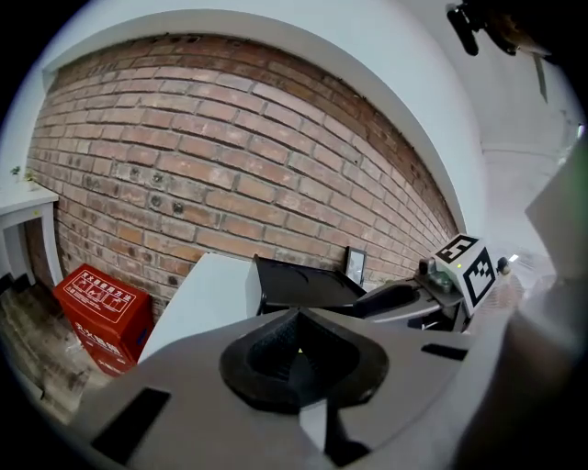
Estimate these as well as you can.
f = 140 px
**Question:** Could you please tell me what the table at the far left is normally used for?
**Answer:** Putting things on

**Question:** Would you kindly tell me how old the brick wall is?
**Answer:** I'm sorry, but I can't tell the wall's age from the photo.

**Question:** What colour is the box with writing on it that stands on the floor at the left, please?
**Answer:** The box on the floor is red.

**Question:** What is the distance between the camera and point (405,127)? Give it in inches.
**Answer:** About 14.8 inches

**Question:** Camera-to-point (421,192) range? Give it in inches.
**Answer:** About 23.3 inches

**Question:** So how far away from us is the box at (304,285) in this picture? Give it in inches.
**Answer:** About 9.9 inches

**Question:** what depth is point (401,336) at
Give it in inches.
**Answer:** About 1.9 inches

